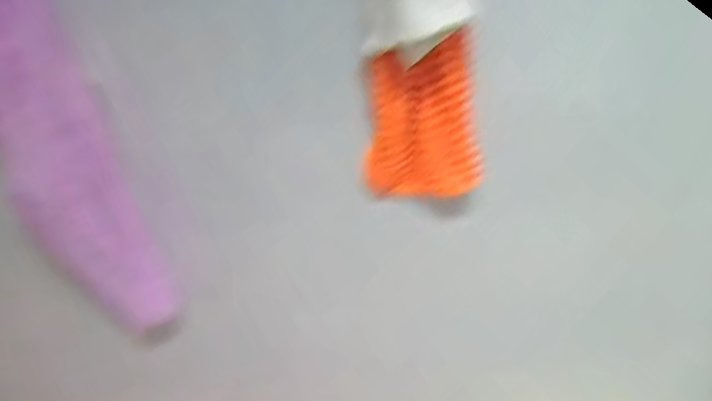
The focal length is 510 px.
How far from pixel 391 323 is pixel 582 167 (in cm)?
45.6

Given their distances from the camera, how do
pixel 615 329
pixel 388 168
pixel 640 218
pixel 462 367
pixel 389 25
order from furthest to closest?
pixel 462 367
pixel 615 329
pixel 640 218
pixel 388 168
pixel 389 25

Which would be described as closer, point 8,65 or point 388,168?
point 8,65

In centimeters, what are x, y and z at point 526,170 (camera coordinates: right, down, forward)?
(24.9, -4.4, 74.5)

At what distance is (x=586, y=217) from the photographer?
797 mm

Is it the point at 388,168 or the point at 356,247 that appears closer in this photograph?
the point at 388,168

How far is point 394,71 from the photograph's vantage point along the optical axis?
550 millimetres

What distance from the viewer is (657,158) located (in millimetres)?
758

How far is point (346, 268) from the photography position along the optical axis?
0.969m

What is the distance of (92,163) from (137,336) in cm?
30.8

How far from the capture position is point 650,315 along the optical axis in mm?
866

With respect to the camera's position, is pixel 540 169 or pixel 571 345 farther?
pixel 571 345

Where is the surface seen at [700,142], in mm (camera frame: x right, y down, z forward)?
(501, -85, 744)

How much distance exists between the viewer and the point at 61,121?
1.982ft

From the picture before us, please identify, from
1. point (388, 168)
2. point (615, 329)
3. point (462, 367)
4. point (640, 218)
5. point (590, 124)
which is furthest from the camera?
point (462, 367)

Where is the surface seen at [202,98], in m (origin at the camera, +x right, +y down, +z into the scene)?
(-0.183, -0.122, 0.607)

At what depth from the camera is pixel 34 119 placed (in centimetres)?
62.3

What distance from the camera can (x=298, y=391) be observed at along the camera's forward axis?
40.90 inches

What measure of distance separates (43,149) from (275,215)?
1.181 feet

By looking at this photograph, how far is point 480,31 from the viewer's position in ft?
1.892

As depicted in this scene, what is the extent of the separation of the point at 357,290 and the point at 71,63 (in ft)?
2.186

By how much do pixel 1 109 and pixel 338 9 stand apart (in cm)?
45.3

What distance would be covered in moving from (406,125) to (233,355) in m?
0.601
